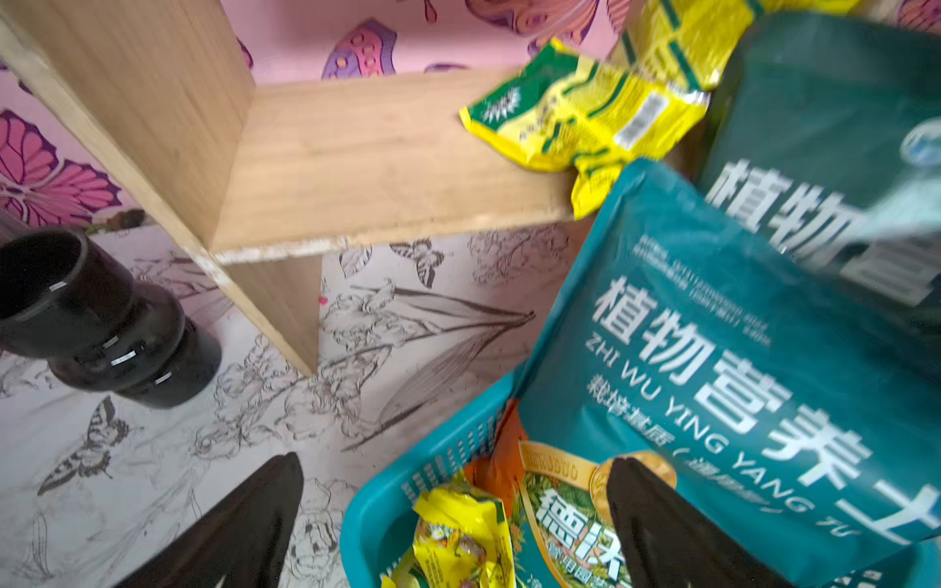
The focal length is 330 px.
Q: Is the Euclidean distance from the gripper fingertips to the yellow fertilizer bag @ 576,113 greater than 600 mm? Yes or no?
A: no
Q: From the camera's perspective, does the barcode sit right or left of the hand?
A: right
